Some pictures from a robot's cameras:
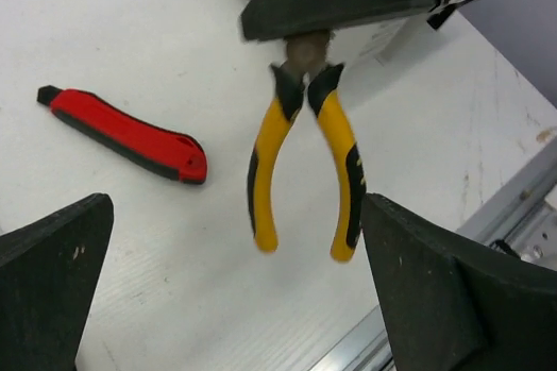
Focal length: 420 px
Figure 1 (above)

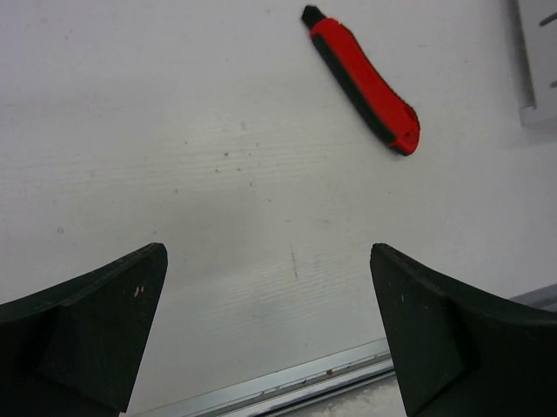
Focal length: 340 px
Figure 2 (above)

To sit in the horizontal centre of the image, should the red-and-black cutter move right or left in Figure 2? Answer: left
